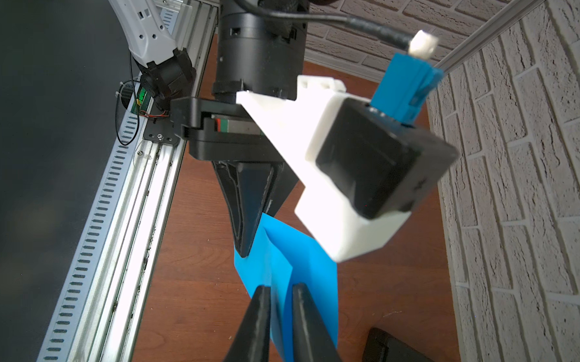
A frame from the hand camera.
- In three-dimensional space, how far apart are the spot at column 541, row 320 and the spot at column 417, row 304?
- 21.1 centimeters
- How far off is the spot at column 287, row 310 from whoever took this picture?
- 8.9 centimeters
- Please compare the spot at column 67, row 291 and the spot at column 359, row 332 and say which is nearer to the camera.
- The spot at column 67, row 291
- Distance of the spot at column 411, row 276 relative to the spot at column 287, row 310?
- 59.1 centimeters
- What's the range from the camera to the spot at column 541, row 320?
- 45.7 centimeters
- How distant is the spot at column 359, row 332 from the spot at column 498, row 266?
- 35.9 centimeters
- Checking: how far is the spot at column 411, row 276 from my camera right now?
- 56.4 centimeters
